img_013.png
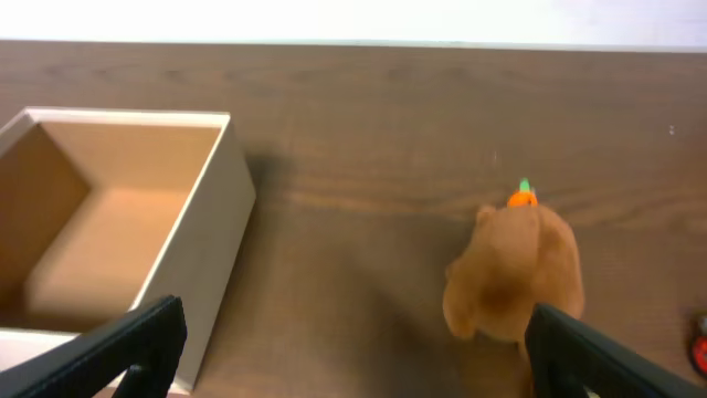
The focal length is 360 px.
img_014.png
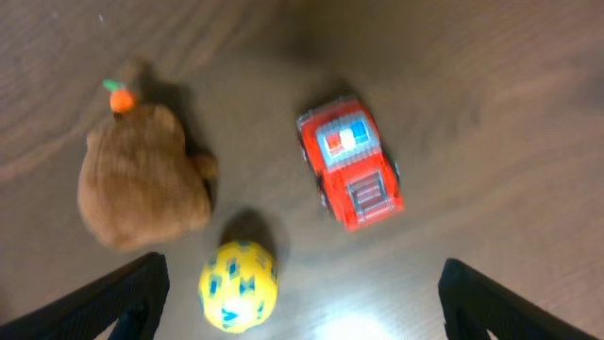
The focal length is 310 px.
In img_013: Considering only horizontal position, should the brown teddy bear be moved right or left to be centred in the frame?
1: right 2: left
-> 2
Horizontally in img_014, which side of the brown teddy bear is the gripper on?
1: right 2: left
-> 1
